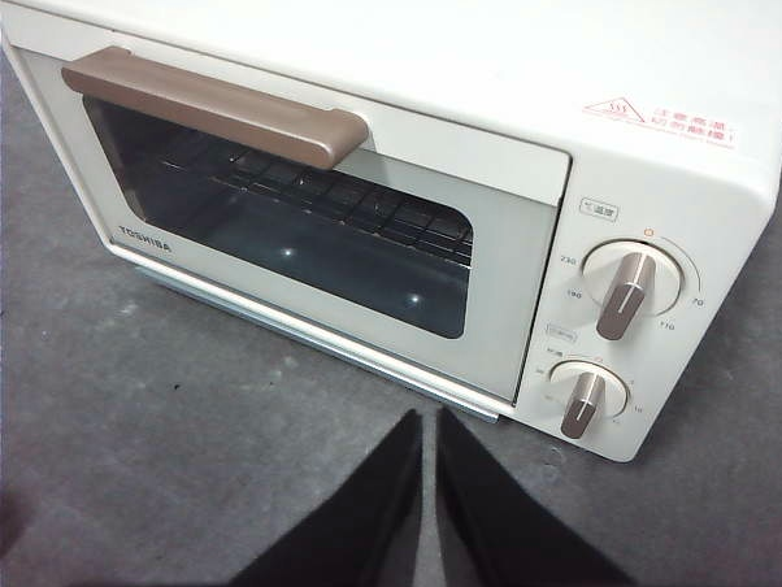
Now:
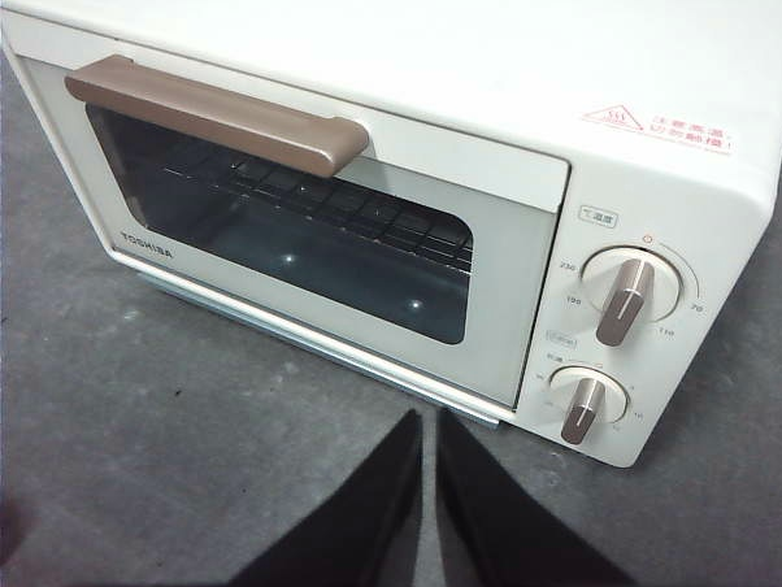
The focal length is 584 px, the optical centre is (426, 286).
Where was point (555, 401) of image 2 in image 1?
[555, 396]
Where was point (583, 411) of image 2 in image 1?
[583, 405]
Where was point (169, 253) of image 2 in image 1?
[167, 247]
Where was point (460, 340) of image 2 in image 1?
[460, 335]
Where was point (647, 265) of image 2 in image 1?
[648, 259]
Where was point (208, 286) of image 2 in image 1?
[207, 280]
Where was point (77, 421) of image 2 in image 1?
[75, 415]
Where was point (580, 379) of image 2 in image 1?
[580, 374]
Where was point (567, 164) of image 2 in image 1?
[567, 156]
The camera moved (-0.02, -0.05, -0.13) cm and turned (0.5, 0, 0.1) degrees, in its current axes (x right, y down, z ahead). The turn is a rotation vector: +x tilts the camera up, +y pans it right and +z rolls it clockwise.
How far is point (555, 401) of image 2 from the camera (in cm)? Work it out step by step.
In image 1: (555, 396)
Lens distortion: small
Corrected for the turn = (555, 396) rotated by (-0.5, 0, -0.1) degrees = (555, 401)
Disparity in x = 555 - 555 = 0 px, too small to triangulate
Estimated depth: about 28.6 cm
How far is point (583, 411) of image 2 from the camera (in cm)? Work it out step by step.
In image 1: (583, 405)
Lens distortion: small
Corrected for the turn = (583, 405) rotated by (-0.5, 0, -0.1) degrees = (583, 410)
Disparity in y = 410 - 411 = -1 px, too small to triangulate
Estimated depth: about 25.9 cm
